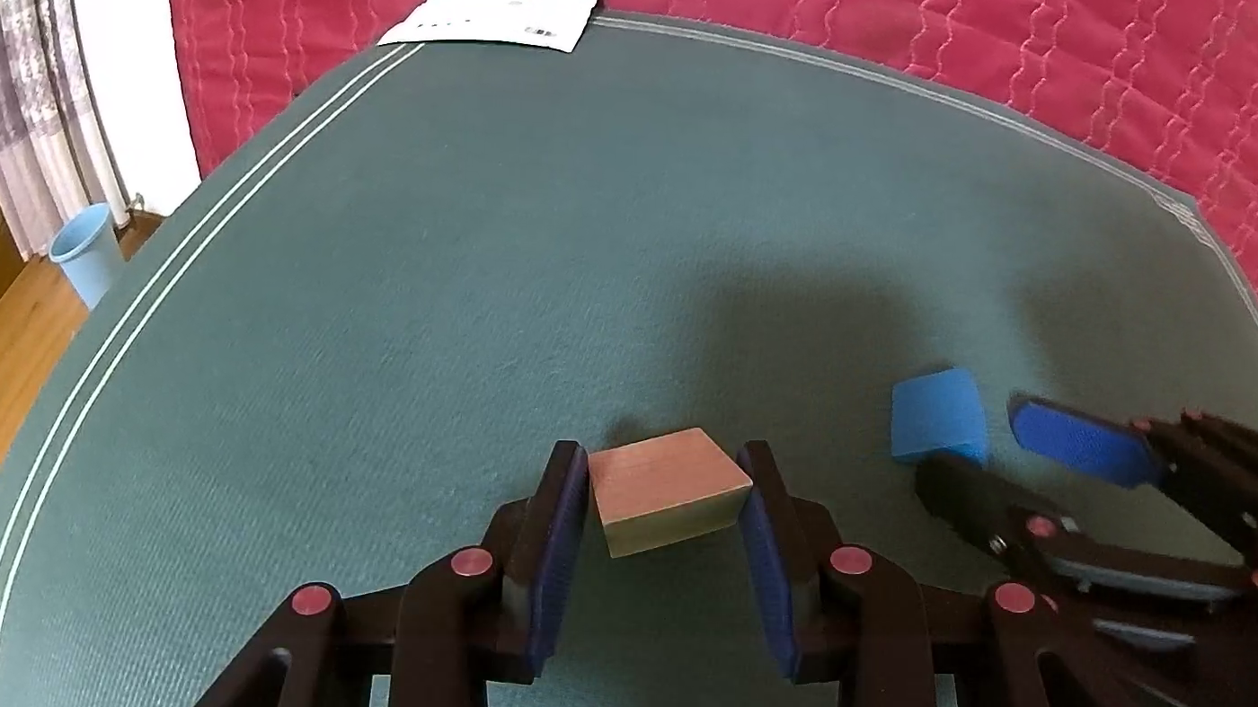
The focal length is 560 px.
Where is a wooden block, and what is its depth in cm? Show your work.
Position in the image: (666, 490)
Edges: (594, 508), (742, 469)
Span in pixels = √((742 - 594)² + (508 - 469)²) = 153 px
True span ≈ 3.2 cm
Depth = focal length × true span / span in pixels = 560 × 3.2 / 153 = 11.7 cm
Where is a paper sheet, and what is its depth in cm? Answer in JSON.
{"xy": [493, 18], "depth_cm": 35.0}
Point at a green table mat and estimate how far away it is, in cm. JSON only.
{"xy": [484, 265], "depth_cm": 19.5}
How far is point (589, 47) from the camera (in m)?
0.339
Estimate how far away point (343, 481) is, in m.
0.132
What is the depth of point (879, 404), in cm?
17.3
